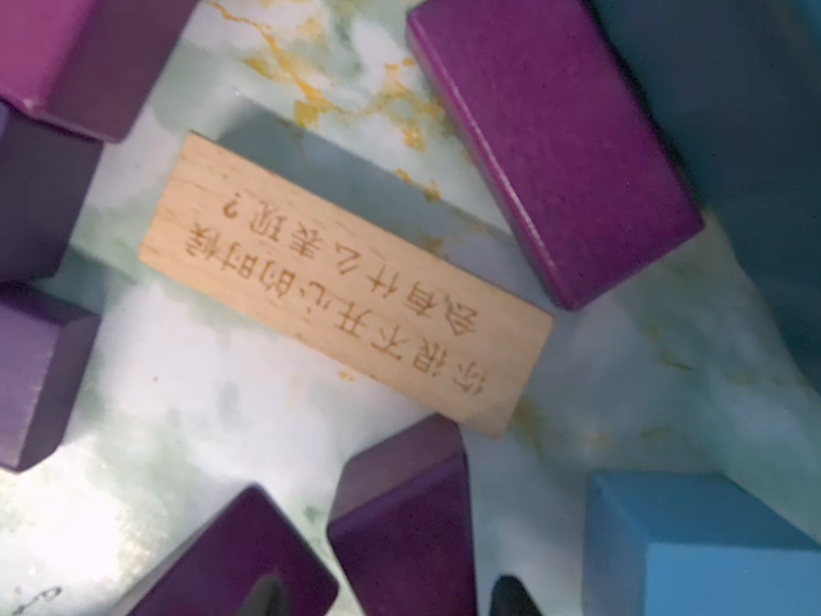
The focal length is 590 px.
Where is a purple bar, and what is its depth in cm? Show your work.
Location: (506, 38)
Endpoints: (478, 162), (625, 80)
Size in the image = √((625 - 478)² + (162 - 80)²) = 168 px
Physical size ≈ 3.0 cm
Depth = focal length · physical size / size in the image = 590 · 3.0 / 168 = 10.5 cm
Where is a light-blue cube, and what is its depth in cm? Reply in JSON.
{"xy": [705, 574], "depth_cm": 9.6}
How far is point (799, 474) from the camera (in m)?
0.12
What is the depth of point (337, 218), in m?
0.11
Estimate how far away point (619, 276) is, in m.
0.11
